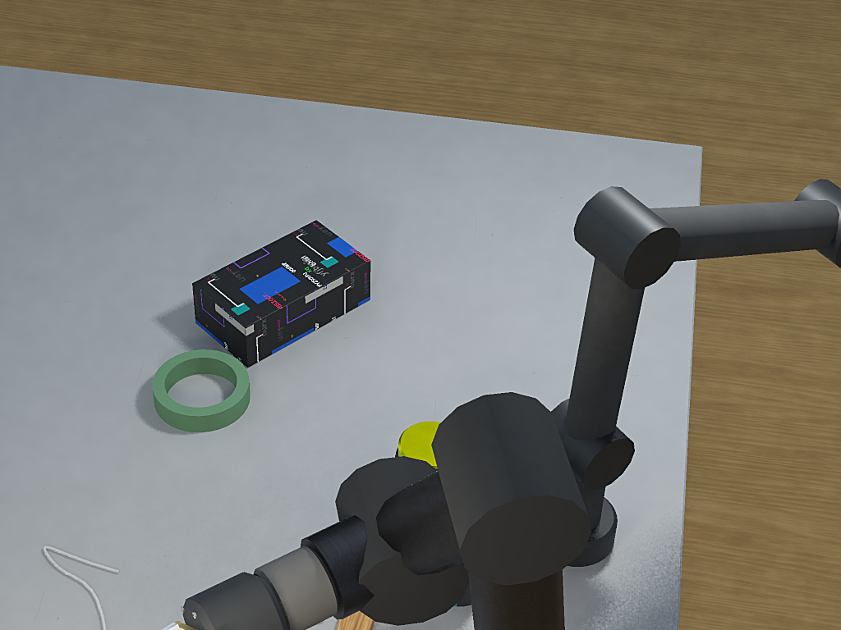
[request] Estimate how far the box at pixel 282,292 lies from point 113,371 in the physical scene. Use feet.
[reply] 0.7 feet
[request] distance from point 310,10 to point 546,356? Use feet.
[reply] 7.9 feet
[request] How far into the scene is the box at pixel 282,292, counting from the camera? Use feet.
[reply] 5.7 feet
